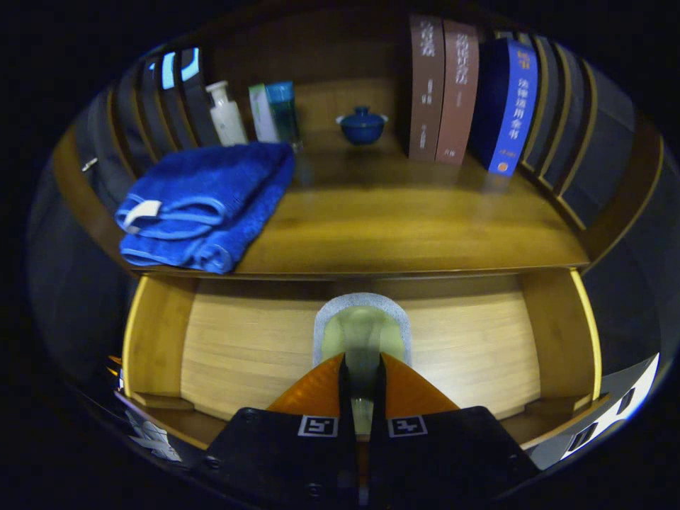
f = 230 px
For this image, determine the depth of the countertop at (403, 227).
198 mm

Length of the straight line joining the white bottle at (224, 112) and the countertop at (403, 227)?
328 mm

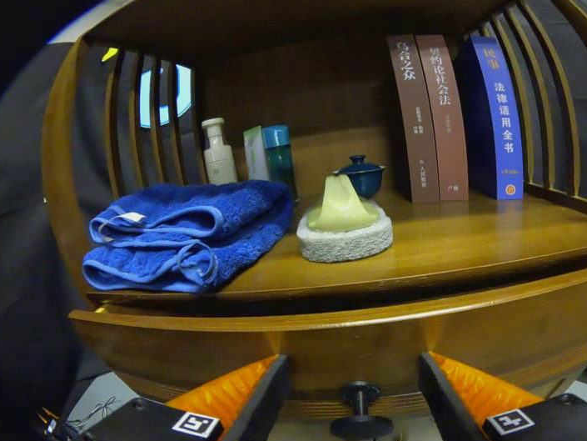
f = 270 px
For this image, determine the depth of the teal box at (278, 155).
385 mm

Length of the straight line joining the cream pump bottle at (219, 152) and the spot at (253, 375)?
369 mm

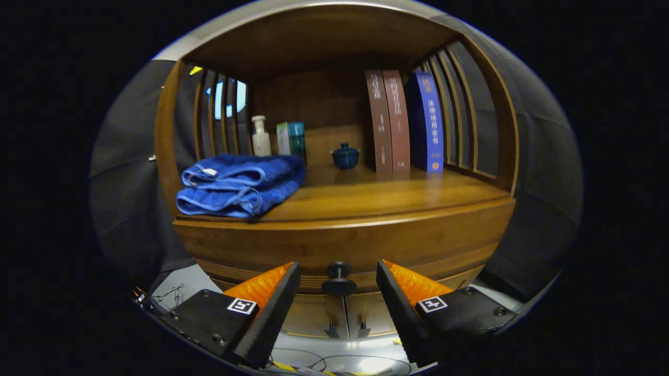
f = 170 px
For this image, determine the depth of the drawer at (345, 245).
166 mm

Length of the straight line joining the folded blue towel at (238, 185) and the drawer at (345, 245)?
147 mm

